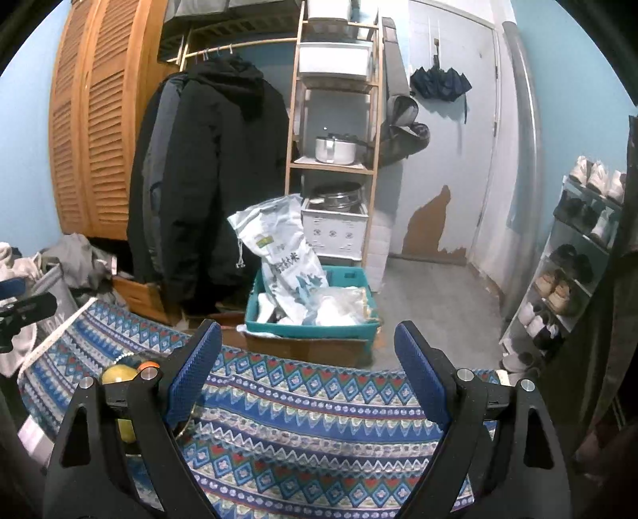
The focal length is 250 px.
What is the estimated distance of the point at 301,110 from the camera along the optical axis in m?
0.93

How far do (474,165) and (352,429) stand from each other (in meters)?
1.73

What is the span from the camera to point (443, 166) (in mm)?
1379

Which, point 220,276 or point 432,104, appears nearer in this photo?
point 220,276

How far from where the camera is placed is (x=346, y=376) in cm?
43.5

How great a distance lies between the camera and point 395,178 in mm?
1040

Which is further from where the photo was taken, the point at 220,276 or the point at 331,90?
the point at 331,90

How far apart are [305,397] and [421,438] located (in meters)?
0.23

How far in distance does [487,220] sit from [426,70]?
112.3 cm

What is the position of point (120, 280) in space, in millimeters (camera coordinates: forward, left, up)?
(897, 874, -105)

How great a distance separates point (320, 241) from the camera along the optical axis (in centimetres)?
83.9

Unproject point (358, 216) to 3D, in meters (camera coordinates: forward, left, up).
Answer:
(0.775, -0.160, 0.135)

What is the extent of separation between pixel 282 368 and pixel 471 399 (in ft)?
1.43

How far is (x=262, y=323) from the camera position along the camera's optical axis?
59.8cm

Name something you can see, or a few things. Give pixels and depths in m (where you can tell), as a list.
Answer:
- pear (116, 374)
- bare cloth (311, 415): 0.375 m

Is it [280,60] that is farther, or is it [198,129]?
[280,60]

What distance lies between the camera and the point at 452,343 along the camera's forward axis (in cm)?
98.3

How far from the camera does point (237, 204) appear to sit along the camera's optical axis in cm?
66.9
